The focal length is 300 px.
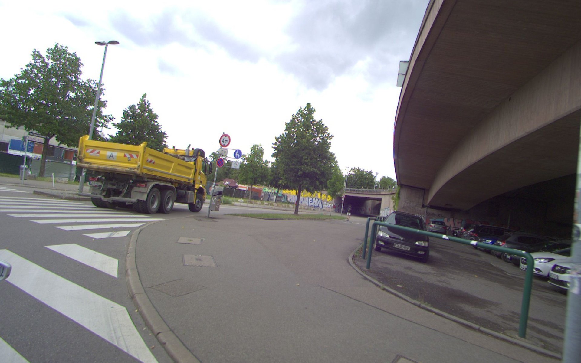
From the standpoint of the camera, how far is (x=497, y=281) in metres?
8.49

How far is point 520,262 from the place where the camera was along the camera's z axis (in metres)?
11.9

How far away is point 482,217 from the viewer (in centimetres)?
3724

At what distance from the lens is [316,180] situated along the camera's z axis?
25.3m

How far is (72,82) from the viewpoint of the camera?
26.1 meters

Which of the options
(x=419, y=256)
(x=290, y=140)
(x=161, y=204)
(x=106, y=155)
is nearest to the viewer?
(x=419, y=256)

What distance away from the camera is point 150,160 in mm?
11842

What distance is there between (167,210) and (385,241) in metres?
9.70

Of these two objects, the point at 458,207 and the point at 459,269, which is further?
the point at 458,207

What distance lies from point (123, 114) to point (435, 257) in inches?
1293

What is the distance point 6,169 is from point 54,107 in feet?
27.5

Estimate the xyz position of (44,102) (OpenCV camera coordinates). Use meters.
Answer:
(-19.50, -6.61, 23.57)

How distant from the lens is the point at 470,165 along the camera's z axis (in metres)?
16.0

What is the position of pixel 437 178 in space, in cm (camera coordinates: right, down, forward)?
(1380, -100, 2822)

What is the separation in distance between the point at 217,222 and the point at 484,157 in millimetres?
12714

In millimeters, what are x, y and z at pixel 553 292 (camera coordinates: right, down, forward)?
(7823, 2960, 8915)

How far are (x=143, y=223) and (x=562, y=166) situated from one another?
16.9 m

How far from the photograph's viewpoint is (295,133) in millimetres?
23839

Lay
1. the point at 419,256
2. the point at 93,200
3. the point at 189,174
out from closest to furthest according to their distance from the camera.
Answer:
1. the point at 419,256
2. the point at 93,200
3. the point at 189,174

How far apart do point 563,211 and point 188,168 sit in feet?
116

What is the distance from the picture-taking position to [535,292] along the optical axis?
7.93 m

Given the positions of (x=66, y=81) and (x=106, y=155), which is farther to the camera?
(x=66, y=81)

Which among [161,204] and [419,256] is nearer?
[419,256]
